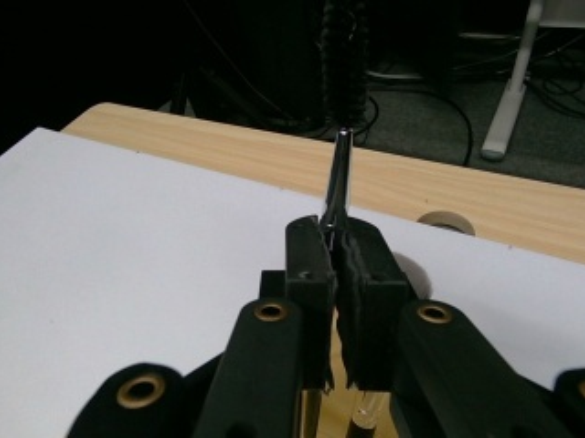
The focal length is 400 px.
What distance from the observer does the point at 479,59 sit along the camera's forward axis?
1.546m

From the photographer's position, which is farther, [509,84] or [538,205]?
[509,84]

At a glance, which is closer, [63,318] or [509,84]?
[63,318]

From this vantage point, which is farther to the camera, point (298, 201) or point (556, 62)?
point (556, 62)

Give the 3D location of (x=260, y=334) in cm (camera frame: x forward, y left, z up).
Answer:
(6.4, 0.5, -1.9)

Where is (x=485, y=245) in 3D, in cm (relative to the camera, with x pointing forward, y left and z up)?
(29.8, -14.4, -2.0)

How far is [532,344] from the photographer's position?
24.7 cm

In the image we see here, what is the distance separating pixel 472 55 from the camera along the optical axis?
1580 millimetres

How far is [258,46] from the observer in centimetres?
135.6

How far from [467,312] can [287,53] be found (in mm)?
1261

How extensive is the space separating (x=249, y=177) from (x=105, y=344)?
0.700 feet

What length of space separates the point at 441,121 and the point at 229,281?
4.323ft

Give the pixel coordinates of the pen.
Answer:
[337, 174]

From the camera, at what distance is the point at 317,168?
0.419 m

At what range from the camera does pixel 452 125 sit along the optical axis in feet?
4.609

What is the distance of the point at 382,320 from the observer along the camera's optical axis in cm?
7.6

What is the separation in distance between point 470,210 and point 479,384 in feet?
1.062

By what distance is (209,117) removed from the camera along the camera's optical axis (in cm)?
151.0
